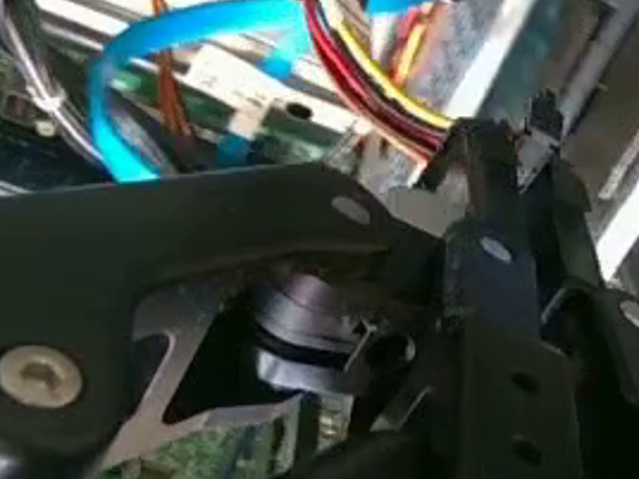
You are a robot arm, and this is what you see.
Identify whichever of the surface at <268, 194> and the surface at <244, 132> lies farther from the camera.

surface at <244, 132>

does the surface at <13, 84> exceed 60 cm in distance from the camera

No.

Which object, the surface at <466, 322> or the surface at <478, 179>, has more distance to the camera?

surface at <478, 179>

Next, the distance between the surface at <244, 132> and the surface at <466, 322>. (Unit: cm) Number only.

19

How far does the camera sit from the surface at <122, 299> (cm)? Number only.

8

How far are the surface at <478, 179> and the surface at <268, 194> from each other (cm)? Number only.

4

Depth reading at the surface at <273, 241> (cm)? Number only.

10

